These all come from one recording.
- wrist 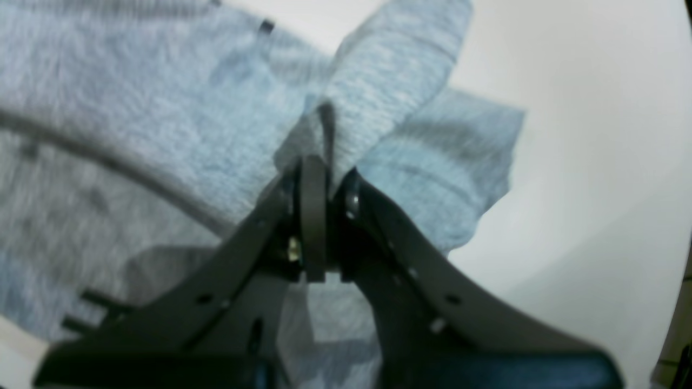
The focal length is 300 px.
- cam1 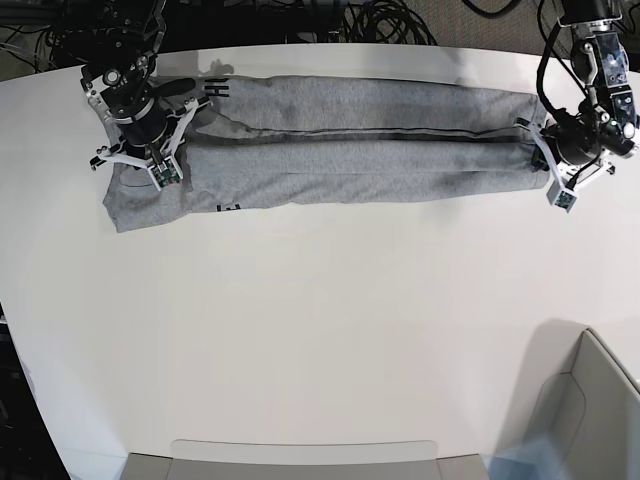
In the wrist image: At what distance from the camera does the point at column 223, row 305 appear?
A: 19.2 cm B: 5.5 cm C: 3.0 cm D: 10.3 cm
B
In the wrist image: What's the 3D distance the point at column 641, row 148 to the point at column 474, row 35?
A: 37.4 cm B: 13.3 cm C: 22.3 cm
C
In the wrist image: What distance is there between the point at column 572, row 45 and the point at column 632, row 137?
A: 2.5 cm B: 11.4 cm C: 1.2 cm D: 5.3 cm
B
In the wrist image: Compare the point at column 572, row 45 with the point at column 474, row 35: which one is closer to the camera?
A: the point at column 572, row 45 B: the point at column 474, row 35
B
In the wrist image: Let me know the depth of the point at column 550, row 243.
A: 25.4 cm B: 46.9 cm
A
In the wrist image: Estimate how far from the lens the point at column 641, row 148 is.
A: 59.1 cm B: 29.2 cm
B
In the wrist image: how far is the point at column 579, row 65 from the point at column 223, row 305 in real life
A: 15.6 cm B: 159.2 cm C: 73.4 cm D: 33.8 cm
D
